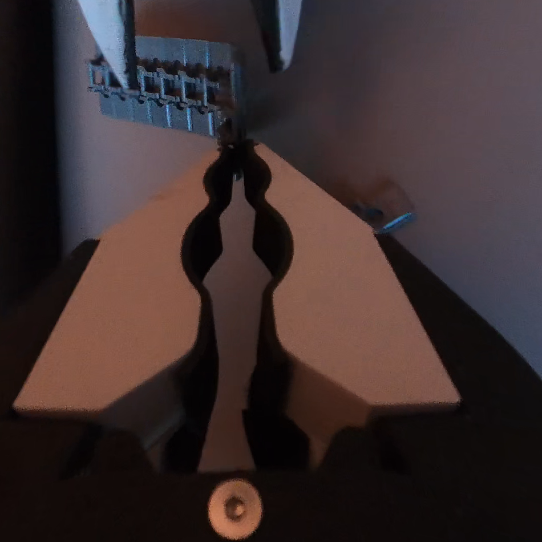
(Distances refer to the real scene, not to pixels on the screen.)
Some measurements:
How far from the spot at (331,164) is the spot at (51,51)?
Answer:
about 18.6 centimeters
How far from the spot at (109,439) is the spot at (481,495)?
Answer:
about 4.6 centimeters
How far from the spot at (424,257) is the spot at (158,134)?
Answer:
about 12.5 centimeters
Depth estimate for the spot at (424,257), please.
Answer:
about 14.6 centimeters
